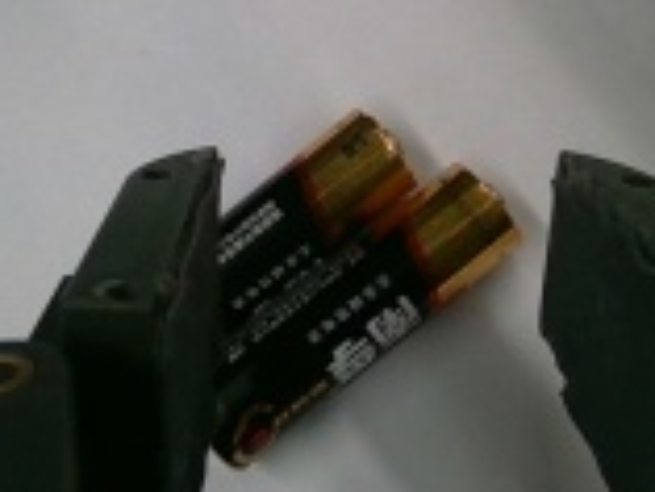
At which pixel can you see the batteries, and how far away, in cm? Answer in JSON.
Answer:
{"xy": [344, 281], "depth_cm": 11.7}

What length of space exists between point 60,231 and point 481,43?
0.07 metres

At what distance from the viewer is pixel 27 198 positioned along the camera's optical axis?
145mm

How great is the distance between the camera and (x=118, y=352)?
0.07m

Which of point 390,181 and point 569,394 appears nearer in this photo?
point 569,394

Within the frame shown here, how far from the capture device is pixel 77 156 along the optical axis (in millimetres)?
145

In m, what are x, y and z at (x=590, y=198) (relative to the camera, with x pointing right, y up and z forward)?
(0.024, 0.005, 0.086)

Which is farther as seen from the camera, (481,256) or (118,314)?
(481,256)

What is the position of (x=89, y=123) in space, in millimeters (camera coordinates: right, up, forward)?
(-39, 20, 146)

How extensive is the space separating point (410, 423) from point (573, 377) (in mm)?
41

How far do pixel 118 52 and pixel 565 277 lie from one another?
0.09 m

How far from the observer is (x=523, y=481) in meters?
0.12

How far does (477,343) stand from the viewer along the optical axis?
0.420 ft

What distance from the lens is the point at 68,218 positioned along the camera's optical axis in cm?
14.3

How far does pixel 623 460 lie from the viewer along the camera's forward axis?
8.1 cm

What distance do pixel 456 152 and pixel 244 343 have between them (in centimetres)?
4.3

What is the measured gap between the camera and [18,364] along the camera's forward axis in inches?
2.60

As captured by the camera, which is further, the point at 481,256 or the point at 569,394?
the point at 481,256
